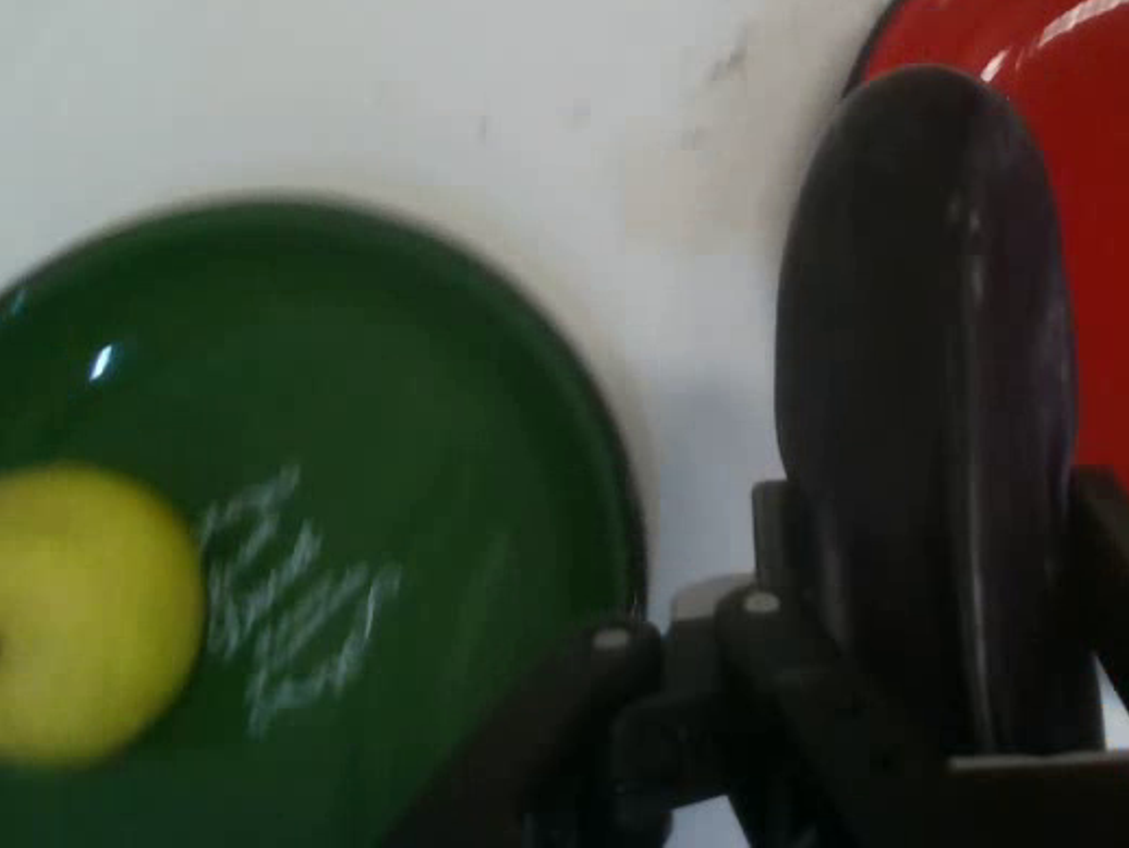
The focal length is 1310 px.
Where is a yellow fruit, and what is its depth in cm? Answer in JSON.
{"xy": [86, 613], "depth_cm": 31.5}
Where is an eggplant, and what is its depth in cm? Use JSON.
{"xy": [929, 393], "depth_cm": 17.2}
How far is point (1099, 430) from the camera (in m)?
0.347
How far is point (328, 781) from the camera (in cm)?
34.3
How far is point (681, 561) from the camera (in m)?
0.352
